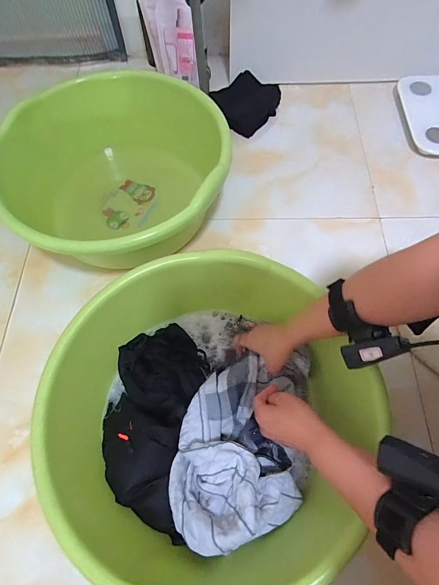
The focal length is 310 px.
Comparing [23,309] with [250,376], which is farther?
[23,309]

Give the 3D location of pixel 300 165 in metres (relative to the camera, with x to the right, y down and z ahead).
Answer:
(0.197, -0.306, 0.789)

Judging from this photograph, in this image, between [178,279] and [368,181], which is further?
[368,181]

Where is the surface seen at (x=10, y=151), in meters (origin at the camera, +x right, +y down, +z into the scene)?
(-0.432, -0.286, 0.660)

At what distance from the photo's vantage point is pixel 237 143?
2.747 ft

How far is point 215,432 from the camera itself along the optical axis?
460 mm

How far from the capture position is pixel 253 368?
493 mm

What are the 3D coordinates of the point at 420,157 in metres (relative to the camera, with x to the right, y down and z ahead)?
(0.489, -0.322, 0.789)

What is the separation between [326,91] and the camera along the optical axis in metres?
0.887

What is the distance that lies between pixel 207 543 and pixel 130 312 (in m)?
0.353

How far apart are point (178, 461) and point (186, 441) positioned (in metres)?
0.028

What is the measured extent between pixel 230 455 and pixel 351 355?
0.710ft

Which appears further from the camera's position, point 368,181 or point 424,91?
point 424,91

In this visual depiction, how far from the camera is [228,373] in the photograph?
511 millimetres

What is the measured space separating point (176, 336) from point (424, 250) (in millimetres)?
387

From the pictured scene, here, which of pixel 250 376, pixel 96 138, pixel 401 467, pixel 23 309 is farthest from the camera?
pixel 96 138

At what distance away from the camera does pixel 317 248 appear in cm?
70.2

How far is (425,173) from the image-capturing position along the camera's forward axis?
30.17 inches

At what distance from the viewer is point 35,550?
436 mm

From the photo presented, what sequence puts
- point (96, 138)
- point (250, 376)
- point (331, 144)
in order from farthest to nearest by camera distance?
point (331, 144) → point (96, 138) → point (250, 376)

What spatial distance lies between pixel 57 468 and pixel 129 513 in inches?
5.08

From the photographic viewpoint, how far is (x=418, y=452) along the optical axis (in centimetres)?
27.2

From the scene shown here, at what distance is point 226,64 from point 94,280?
78.0cm
